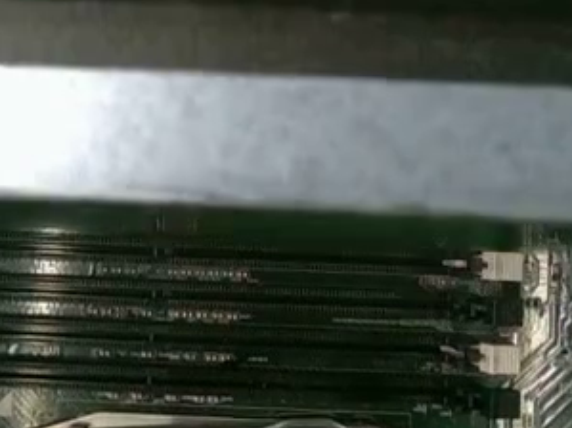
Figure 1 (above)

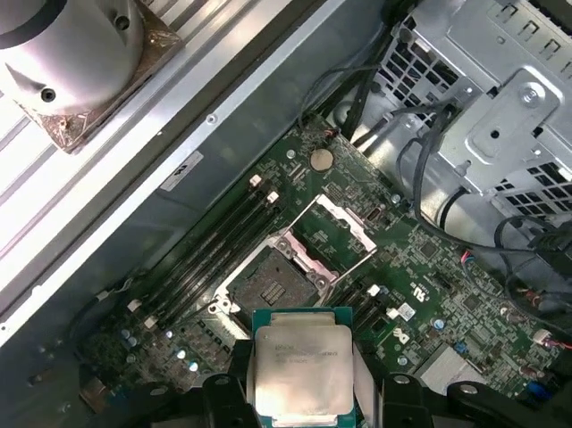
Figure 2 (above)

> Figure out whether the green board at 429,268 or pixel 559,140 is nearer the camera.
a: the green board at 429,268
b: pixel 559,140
b: pixel 559,140
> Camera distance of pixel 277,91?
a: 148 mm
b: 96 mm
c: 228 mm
c: 228 mm
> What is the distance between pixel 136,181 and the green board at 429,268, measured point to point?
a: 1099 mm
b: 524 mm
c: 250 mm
c: 250 mm
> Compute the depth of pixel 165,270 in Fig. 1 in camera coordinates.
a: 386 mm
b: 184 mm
b: 184 mm
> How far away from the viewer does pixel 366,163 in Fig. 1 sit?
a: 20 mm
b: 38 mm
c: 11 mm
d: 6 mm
b: 38 mm
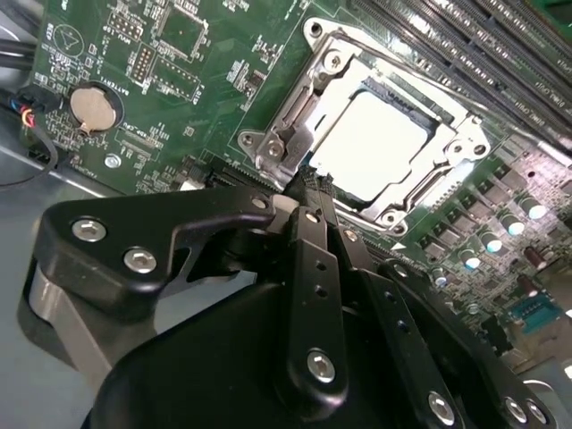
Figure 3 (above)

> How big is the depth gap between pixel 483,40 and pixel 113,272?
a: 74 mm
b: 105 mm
a: 74 mm
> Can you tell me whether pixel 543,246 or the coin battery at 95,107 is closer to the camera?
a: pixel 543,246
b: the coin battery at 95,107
b: the coin battery at 95,107
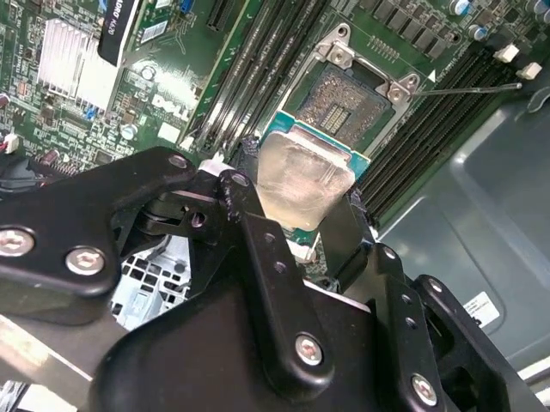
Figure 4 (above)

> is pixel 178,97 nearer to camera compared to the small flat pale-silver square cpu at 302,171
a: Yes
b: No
b: No
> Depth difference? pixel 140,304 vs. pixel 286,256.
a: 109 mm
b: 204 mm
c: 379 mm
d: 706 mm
b: 204 mm
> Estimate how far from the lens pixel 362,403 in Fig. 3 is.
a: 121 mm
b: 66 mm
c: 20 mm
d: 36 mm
b: 66 mm
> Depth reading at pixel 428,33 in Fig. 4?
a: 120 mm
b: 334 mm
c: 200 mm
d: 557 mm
c: 200 mm
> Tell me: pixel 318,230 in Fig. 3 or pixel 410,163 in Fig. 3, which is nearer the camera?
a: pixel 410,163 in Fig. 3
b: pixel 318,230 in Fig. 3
b: pixel 318,230 in Fig. 3
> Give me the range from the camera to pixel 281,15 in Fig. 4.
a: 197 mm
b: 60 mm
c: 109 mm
a: 197 mm
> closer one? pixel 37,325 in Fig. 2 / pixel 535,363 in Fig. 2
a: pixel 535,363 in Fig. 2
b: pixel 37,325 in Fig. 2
b: pixel 37,325 in Fig. 2
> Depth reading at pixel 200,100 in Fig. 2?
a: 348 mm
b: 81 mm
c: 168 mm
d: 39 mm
c: 168 mm
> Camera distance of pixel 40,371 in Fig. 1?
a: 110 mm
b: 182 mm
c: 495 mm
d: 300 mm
b: 182 mm
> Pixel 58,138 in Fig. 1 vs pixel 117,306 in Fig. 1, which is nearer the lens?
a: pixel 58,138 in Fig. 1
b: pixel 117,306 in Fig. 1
a: pixel 58,138 in Fig. 1
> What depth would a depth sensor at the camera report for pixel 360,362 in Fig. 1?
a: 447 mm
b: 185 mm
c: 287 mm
b: 185 mm
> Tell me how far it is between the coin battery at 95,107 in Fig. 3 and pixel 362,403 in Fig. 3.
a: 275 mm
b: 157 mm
b: 157 mm
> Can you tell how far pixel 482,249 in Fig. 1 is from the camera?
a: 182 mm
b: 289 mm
a: 182 mm
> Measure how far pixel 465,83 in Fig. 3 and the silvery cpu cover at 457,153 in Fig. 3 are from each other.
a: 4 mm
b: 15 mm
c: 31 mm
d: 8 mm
c: 31 mm
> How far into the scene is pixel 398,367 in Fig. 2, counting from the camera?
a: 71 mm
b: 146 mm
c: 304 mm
c: 304 mm
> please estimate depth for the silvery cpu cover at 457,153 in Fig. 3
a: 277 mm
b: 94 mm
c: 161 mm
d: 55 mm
c: 161 mm
